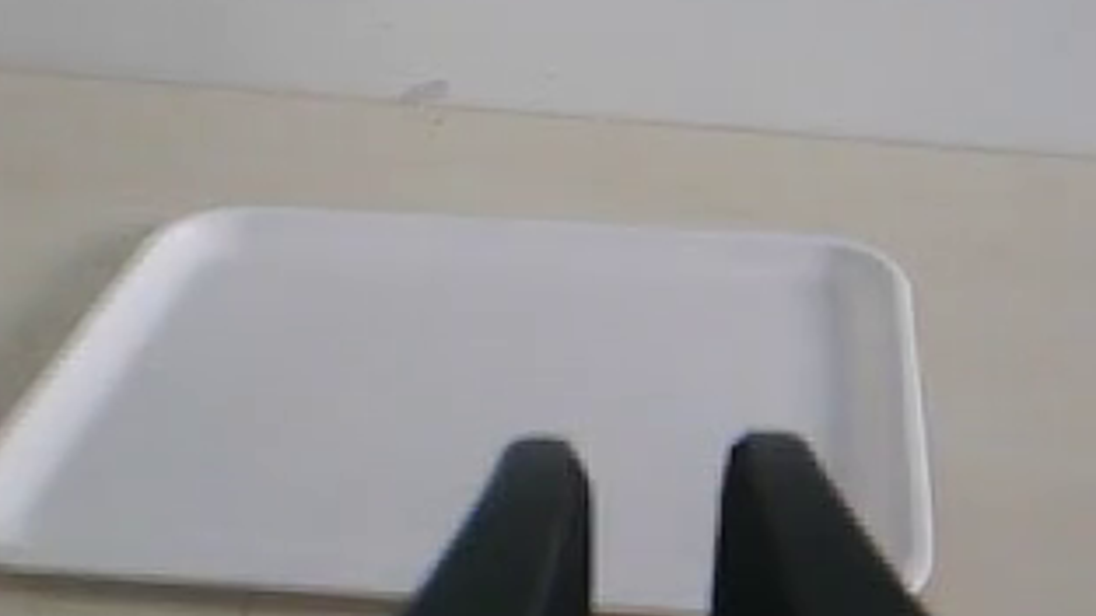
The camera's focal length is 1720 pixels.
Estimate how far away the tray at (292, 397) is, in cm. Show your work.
True size: about 26.0 cm
Opposite edges: (37, 384), (921, 437)
Size in pixels = sqrt((921 - 37)^2 + (437 - 384)^2) = 886 px
Distance = focal length * true size / size in pixels = 1720 * 26.0 / 886 = 50.5 cm
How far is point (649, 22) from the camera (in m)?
0.695
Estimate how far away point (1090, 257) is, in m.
0.613
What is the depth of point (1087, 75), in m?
0.675
